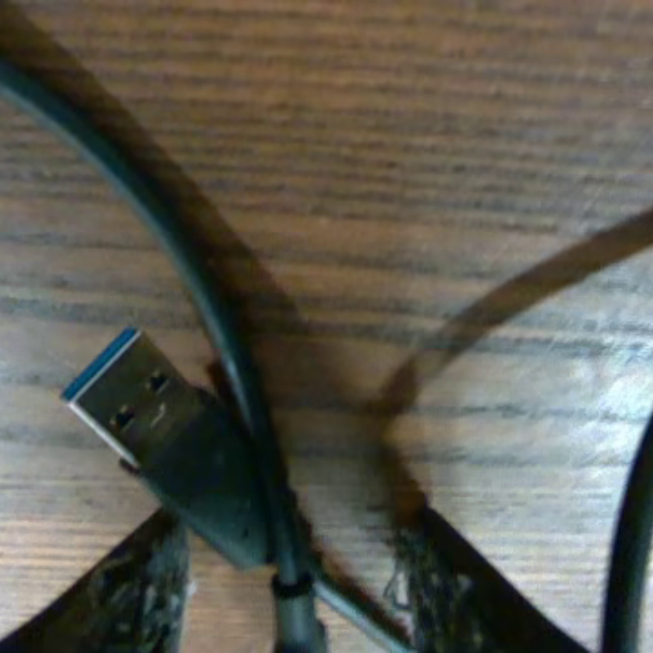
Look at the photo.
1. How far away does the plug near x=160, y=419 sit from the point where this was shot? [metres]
Depth: 0.08 metres.
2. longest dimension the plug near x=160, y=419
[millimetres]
It comes to about 36 millimetres.
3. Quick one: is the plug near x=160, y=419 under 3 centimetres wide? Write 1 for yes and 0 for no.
1
